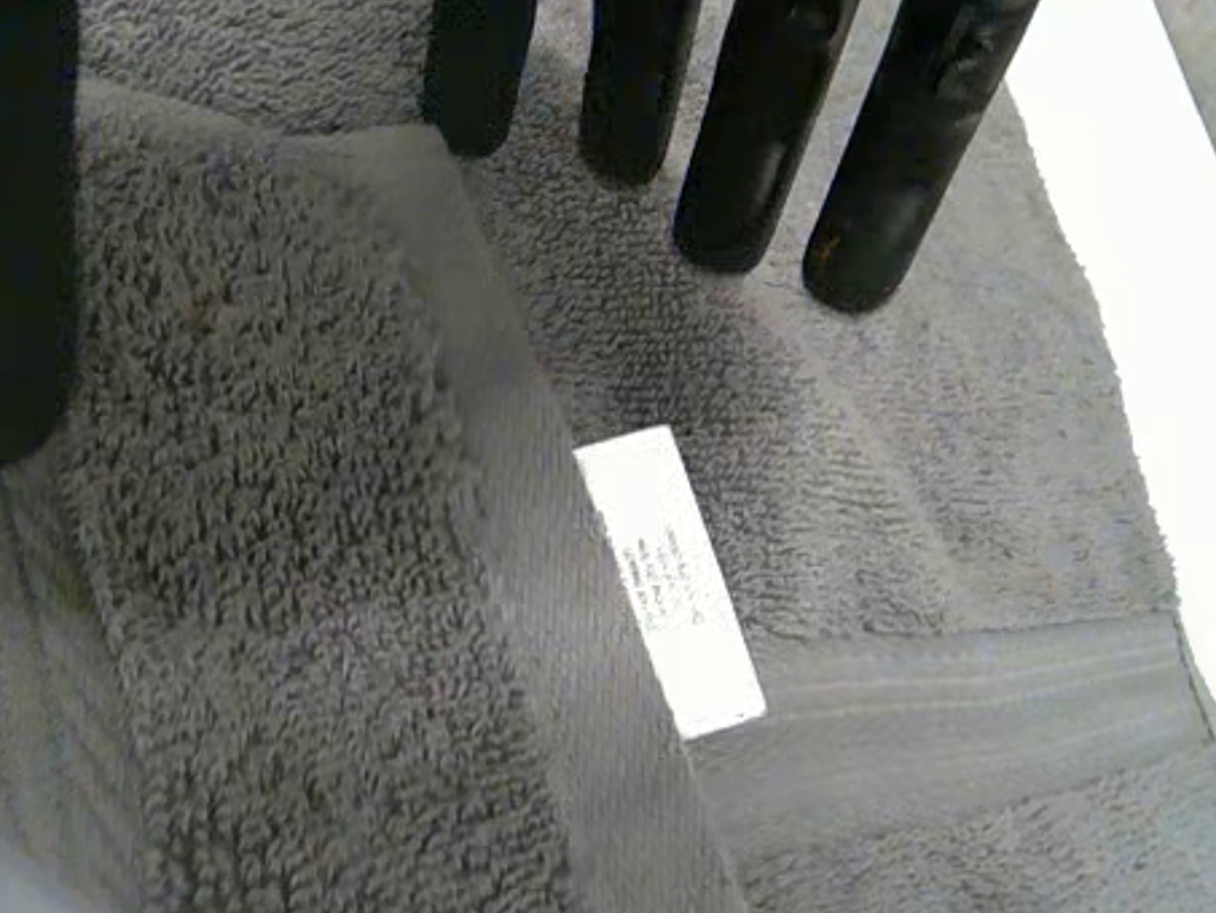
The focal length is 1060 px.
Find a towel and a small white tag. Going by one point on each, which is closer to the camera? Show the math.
Towel: at (197, 618), depth ≈ 12.6 cm
Small white tag: at (637, 484), depth ≈ 17.8 cm
Compare the depths: 12.6 < 17.8
Closer to the camera: towel
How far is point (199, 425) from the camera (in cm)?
13.2
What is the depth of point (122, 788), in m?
0.117
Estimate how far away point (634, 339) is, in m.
0.187
